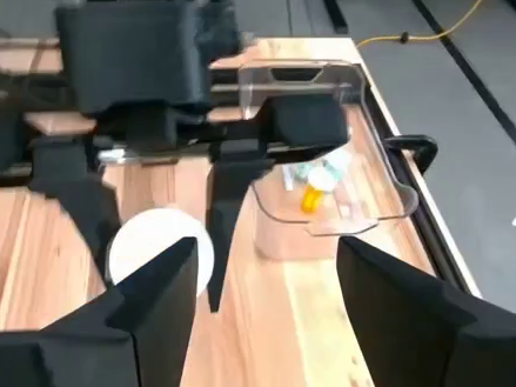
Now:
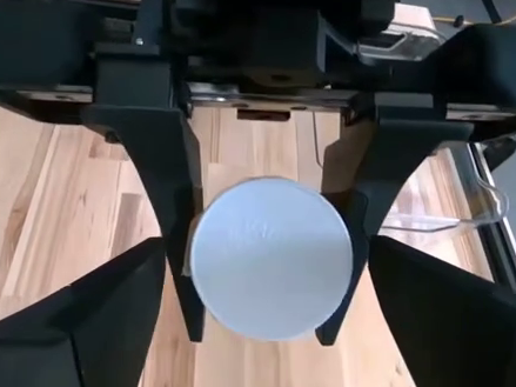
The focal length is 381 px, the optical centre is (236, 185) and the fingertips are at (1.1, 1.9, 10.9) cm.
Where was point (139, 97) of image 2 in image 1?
[63, 168]
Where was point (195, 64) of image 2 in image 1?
[98, 141]
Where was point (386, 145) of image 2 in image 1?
[224, 176]
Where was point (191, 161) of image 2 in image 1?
[102, 205]
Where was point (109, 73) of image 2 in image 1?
[41, 157]
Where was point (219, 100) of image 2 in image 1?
[121, 160]
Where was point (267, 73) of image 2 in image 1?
[142, 144]
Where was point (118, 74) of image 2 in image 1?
[47, 157]
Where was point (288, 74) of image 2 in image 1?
[153, 145]
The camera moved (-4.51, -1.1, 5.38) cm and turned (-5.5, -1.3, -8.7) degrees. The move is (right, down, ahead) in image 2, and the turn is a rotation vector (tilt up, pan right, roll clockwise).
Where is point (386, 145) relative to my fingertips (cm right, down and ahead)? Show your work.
Match in image 1: (224, 176)
Lens distortion: small
With the camera's turn undone = (224, 176) rotated by (5.5, 1.3, 8.7) degrees = (237, 138)
Parallax in x = 237 - 386 = -149 px
Pixels from centre = 237 - 236 = 1 px
Depth = (focal length * move right - pixels from centre * move ahead) / parallax = (381 * (-4.51) - 1 * 5.38) / (-149) = (-1718.31 - 5.38) / (-149) = -1723.69 / (-149) = 11.6 cm
Right of the camera = (x - centre x) * depth / focal length = (386 - 236) * 11.6 / 381 = 4.6 cm
Down from the camera = (y - centre y) * depth / focal length = (145 - 185) * 11.6 / 381 = -1.2 cm
Offset = (right, down, depth) - fingertips = (4.6, -1.2, 11.6) - (1.1, 1.9, 10.9) = (3.5, -3.1, 0.7) cm
Between the fingers? no
